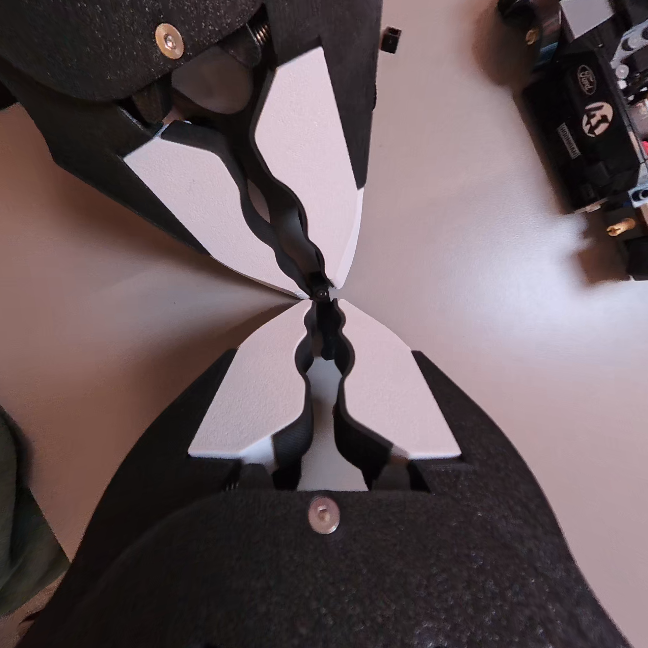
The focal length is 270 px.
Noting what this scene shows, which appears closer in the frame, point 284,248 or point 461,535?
point 461,535

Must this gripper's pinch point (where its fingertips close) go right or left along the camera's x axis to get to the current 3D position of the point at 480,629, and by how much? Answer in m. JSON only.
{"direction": "right", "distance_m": 0.022}

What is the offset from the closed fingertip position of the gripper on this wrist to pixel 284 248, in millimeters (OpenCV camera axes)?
(-22, -34, 9)

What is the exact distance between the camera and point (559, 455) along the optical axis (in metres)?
0.16

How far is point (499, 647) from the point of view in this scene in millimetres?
36

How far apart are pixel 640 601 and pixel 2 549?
38.5cm

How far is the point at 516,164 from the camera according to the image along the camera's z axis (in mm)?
140

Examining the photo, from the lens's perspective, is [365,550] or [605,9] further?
[605,9]

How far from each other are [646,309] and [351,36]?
7.52 inches

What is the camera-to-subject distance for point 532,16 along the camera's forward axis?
126mm

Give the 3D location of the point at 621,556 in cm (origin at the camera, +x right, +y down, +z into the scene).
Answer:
(17.7, 13.8, 16.1)

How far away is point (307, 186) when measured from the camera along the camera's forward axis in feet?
0.31

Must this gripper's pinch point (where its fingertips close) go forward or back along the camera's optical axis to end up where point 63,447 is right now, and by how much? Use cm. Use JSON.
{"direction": "forward", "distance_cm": 3.3}

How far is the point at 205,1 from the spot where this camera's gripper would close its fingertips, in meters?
0.11

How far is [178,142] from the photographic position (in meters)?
0.08

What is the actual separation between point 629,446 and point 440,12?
25.1 cm

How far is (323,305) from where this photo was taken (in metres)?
0.15

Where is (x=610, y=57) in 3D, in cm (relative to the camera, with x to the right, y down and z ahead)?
(11.4, -10.6, 10.8)

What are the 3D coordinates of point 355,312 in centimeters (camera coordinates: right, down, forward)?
(1.4, -0.5, 11.7)

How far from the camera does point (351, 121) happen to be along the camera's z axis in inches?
3.27

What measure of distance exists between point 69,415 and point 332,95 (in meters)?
0.23

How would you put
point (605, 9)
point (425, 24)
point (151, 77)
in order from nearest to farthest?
point (151, 77) < point (605, 9) < point (425, 24)

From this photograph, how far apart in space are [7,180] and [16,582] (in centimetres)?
27.9

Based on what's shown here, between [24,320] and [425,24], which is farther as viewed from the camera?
[24,320]

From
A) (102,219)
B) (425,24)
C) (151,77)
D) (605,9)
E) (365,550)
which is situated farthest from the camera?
(102,219)

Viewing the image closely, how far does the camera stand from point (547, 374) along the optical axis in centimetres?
15.2
